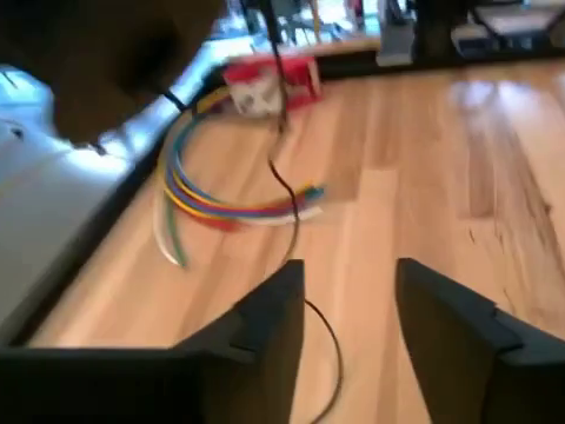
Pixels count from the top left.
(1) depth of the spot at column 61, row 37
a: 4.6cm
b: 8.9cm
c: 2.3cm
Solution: b
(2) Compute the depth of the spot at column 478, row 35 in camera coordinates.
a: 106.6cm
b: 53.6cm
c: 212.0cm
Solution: b
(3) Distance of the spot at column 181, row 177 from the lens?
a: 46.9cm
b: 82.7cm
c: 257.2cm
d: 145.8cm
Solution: a
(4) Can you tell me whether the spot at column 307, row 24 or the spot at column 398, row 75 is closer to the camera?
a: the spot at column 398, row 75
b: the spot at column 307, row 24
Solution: a
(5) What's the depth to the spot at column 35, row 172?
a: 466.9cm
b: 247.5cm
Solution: b
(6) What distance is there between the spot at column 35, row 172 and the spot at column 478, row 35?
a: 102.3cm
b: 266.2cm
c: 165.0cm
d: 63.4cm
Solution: b
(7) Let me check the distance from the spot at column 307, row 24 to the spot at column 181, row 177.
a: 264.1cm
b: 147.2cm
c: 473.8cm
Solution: a
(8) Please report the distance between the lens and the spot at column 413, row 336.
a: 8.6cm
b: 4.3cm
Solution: a
